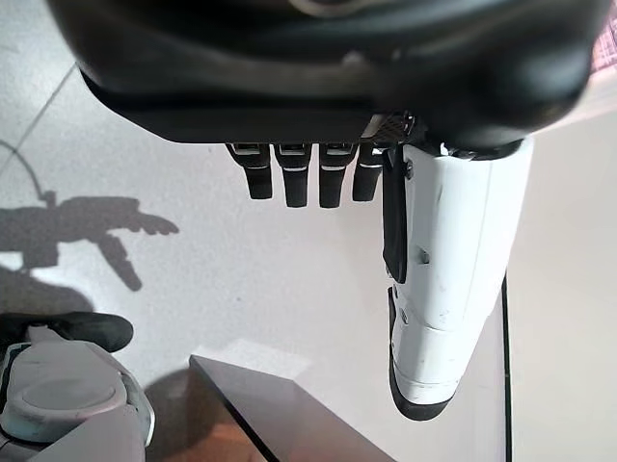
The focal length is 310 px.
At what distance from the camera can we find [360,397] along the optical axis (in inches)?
34.51

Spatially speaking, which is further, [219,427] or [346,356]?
[346,356]

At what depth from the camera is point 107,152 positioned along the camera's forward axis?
22.12 inches

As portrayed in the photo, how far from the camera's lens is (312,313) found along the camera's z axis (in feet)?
2.64

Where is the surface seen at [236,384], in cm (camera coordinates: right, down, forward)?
(-13.8, 27.3, 54.3)

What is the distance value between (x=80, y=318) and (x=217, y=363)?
0.824 feet

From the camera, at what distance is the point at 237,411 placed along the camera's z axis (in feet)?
1.43

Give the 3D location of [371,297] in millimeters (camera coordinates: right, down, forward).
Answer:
(169, 217, 955)

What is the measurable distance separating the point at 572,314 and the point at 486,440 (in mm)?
622

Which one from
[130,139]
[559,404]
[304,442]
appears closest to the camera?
[304,442]

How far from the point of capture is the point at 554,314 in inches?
50.77

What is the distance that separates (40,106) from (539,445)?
1945 mm

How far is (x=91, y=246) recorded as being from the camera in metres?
0.53

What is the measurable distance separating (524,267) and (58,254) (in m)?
1.58

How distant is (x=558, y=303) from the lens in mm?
1281

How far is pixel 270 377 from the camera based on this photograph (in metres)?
0.68

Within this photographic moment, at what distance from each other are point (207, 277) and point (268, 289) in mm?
148

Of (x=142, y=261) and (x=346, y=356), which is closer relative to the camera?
(x=142, y=261)

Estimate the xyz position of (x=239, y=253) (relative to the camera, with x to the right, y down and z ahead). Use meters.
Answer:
(-0.170, 0.059, 0.691)

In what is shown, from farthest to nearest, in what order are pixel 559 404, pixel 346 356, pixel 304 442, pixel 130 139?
pixel 559 404, pixel 346 356, pixel 130 139, pixel 304 442

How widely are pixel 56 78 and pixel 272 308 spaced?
596 mm

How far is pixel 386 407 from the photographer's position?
3.077 feet

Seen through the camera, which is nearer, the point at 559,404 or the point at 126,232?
the point at 126,232
